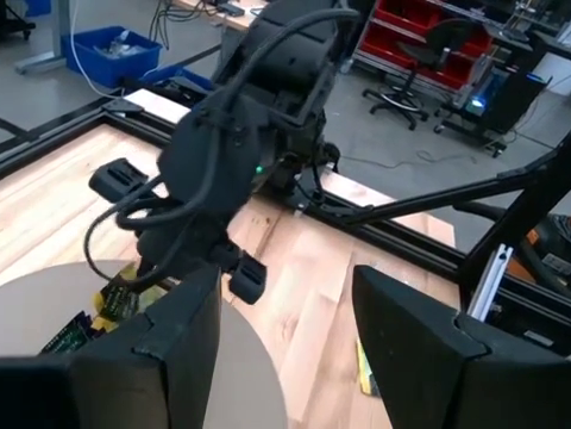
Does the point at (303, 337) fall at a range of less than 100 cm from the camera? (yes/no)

yes

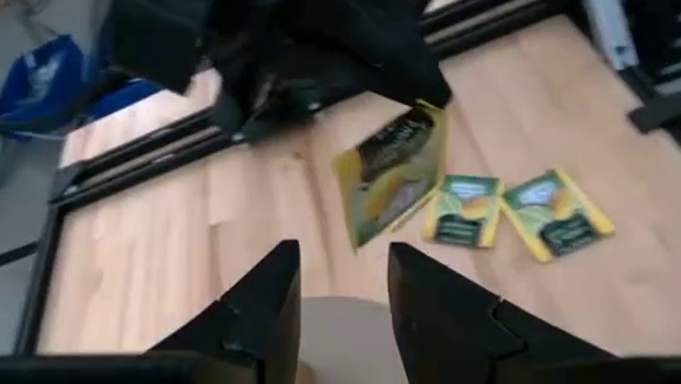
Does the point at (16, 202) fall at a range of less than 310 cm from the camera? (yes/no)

yes

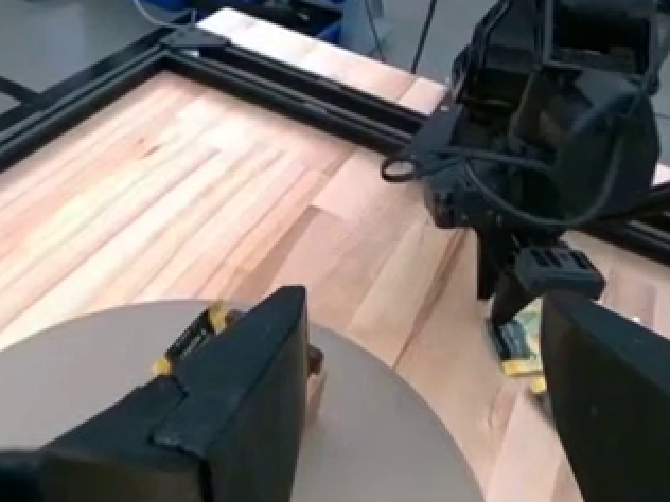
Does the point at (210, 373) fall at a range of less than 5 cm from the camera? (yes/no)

no

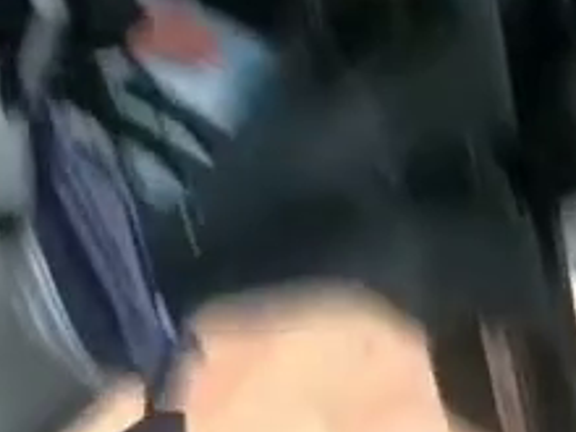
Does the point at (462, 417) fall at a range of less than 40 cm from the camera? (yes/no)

yes

